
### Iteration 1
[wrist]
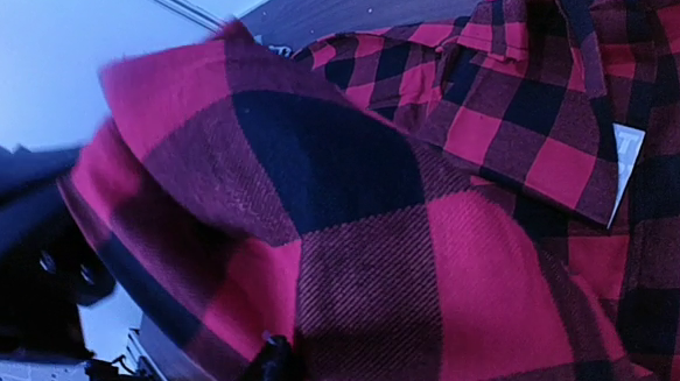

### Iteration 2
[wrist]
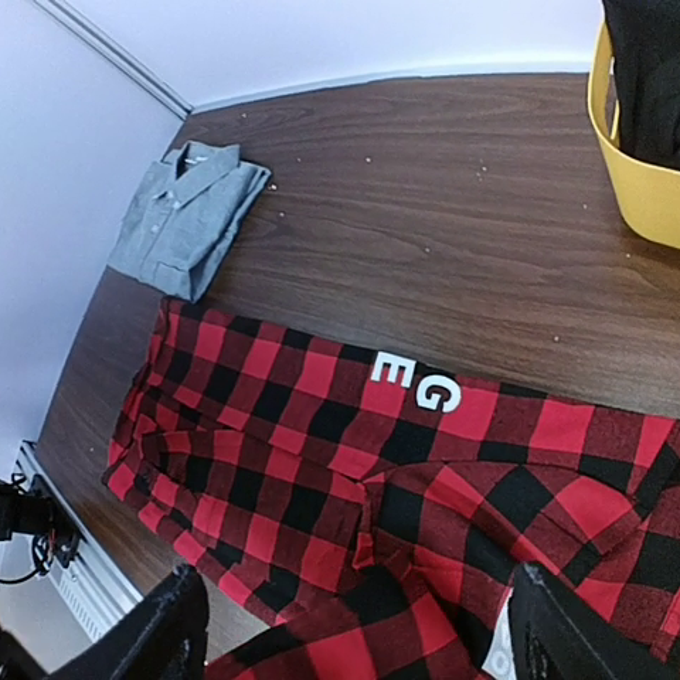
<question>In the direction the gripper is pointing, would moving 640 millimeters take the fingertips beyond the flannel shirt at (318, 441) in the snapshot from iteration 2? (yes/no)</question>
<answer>Yes</answer>
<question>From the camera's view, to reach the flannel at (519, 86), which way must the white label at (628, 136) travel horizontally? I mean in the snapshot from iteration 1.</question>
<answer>Left</answer>
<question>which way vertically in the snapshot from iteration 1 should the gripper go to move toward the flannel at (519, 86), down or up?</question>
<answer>Up</answer>
